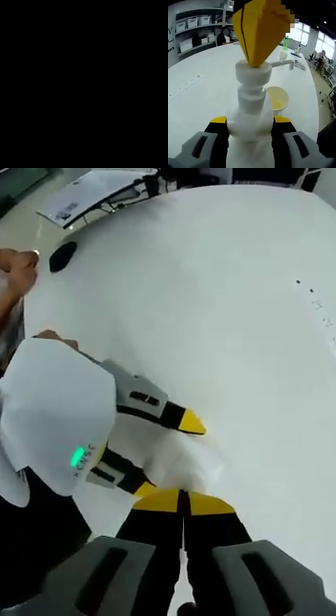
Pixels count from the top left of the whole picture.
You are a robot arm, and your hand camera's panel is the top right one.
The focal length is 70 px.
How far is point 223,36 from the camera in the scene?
5.640 feet

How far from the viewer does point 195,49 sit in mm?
1670

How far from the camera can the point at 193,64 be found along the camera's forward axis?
44.8cm

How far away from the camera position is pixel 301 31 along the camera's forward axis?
9.888 feet

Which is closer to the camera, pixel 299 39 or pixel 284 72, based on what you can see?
pixel 284 72

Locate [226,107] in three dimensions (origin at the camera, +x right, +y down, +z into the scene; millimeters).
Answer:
(-85, 75, 224)

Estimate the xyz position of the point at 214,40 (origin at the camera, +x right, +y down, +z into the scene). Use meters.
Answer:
(-1.311, -1.542, 2.012)

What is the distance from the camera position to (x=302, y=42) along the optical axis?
3.41 meters

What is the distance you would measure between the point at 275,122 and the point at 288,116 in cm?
16.7

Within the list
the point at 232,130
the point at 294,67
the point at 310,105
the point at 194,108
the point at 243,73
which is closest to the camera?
the point at 243,73

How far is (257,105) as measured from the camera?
7.3 centimetres

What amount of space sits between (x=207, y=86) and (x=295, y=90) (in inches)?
16.31

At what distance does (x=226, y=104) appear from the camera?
0.764ft

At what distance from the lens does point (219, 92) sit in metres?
0.27

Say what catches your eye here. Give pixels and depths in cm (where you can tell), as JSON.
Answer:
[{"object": "white pump bottle", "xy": [249, 105], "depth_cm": 7.1}, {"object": "white table", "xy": [189, 112]}, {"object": "green bottle", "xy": [286, 42], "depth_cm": 104.8}, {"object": "pale yellow cup", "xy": [277, 98], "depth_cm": 19.3}]

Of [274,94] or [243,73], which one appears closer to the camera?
[243,73]

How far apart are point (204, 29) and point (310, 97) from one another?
10.383ft

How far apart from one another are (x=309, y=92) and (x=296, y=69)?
0.26m
